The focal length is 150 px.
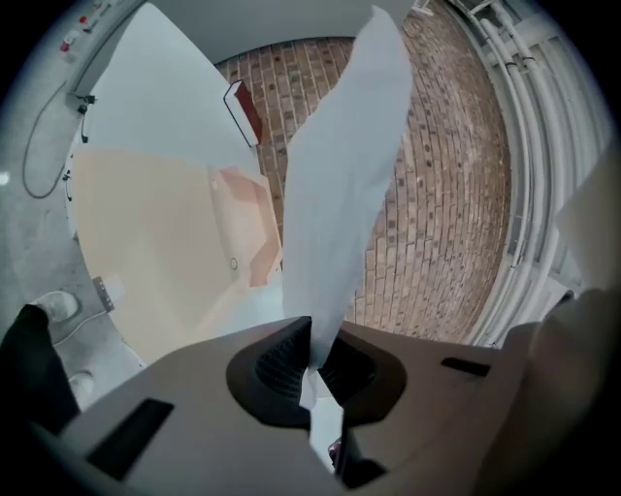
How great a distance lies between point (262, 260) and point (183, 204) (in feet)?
1.057

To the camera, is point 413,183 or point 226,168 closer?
point 226,168

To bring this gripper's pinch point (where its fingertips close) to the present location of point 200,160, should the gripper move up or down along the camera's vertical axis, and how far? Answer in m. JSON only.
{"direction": "up", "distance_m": 0.265}

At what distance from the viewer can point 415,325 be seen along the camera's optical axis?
1.044 metres

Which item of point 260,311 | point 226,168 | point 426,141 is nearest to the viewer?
point 226,168

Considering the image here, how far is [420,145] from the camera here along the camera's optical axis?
611mm

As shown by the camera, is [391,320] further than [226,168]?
Yes

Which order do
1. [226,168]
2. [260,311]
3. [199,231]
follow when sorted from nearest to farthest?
[199,231] → [226,168] → [260,311]

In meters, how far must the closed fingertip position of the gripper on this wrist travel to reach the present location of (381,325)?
1.218

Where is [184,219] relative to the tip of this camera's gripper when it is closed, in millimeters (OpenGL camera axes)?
(-255, 110, -127)

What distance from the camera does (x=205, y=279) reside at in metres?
0.274

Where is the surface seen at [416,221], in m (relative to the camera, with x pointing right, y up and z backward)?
(0.631, 0.157, -0.752)

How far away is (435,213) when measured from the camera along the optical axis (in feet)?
2.407

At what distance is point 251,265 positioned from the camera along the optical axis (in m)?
0.476

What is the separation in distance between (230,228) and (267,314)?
37.5 centimetres

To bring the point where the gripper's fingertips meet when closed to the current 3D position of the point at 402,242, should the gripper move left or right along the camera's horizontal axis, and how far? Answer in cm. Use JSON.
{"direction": "right", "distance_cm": 54.3}

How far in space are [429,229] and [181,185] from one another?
44.71 inches

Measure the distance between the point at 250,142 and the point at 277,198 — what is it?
0.955ft

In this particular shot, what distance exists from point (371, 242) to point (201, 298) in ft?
2.625

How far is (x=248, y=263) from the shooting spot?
0.461m

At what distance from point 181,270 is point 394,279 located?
104.2 cm

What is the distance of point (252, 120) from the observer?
0.476m

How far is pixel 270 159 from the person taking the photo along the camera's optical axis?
66.3cm

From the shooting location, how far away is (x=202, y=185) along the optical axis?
286 millimetres

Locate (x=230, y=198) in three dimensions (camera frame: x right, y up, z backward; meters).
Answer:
(-0.238, 0.149, -0.397)

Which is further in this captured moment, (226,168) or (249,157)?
(249,157)

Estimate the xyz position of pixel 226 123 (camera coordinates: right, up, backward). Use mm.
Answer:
(-286, 428, -374)
